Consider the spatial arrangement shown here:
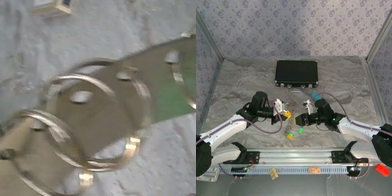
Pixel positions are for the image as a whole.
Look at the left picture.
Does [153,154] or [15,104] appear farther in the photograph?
[15,104]

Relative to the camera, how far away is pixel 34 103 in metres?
0.396

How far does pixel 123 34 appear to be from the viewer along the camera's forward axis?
0.304m

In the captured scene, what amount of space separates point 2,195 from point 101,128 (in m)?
0.031

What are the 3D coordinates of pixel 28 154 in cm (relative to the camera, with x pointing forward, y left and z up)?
(9.2, 1.7, -1.4)

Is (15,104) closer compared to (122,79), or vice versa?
(122,79)

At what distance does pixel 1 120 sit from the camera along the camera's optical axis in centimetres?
45.4

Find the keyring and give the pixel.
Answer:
[172, 57]

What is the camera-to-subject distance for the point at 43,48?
1.340 ft

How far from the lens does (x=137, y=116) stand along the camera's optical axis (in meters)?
0.096

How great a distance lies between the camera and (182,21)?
0.256 m

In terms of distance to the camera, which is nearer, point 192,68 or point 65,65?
point 192,68

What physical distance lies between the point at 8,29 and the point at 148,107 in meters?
0.439

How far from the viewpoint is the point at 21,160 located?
92mm

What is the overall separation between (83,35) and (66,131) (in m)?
0.270

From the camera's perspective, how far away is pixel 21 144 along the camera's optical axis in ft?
0.294

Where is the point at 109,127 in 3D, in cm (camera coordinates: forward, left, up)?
(9.4, -0.3, -0.8)

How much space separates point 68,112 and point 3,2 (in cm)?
49.4
